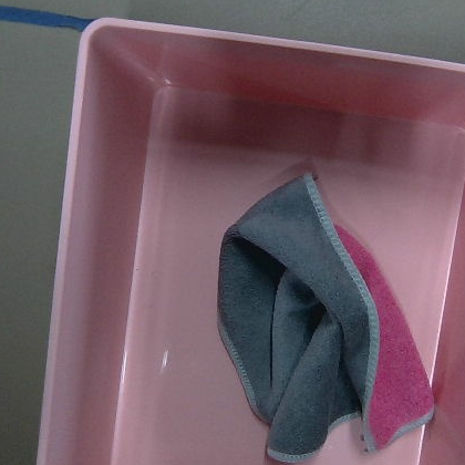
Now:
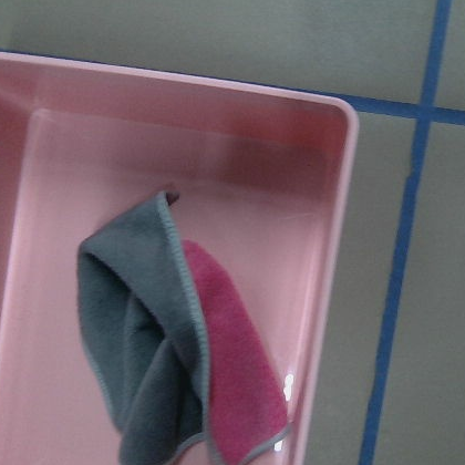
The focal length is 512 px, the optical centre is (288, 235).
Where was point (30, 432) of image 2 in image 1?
[162, 423]
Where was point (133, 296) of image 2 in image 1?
[287, 282]
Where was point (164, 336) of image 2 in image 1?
[328, 321]
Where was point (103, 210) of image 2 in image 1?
[236, 193]
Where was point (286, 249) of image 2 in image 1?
[426, 231]
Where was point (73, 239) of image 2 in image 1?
[204, 223]
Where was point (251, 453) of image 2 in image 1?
[397, 433]
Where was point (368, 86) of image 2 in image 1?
out of view
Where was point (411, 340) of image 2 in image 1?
out of view
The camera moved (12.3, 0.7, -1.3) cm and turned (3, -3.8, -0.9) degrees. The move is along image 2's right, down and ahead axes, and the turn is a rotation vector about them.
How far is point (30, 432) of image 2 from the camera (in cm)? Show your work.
Same point in image 1: (162, 423)
Lens distortion: small
With the camera's turn undone = (162, 423) rotated by (-3, 3.8, 0.9) degrees = (192, 449)
Parallax in x = 192 − 30 = 162 px
Pixels from centre = 192 − 288 = -96 px
Depth = (focal length × move right − pixels from centre × move ahead) ÷ parallax = (512 × 12.3 − (-96) × (-1.3)) ÷ 162 = (6297.6 − 124.8) ÷ 162 = 6172.8 ÷ 162 = 38.1 cm
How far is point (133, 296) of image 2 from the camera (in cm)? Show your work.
Same point in image 1: (287, 282)
Lens distortion: small
With the camera's turn undone = (287, 282) rotated by (-3, 3.8, 0.9) degrees = (320, 310)
Parallax in x = 320 − 133 = 187 px
Pixels from centre = 320 − 288 = 32 px
Depth = (focal length × move right − pixels from centre × move ahead) ÷ parallax = (512 × 12.3 − 32 × (-1.3)) ÷ 187 = (6297.6 − (-41.6)) ÷ 187 = 6339.2 ÷ 187 = 33.9 cm
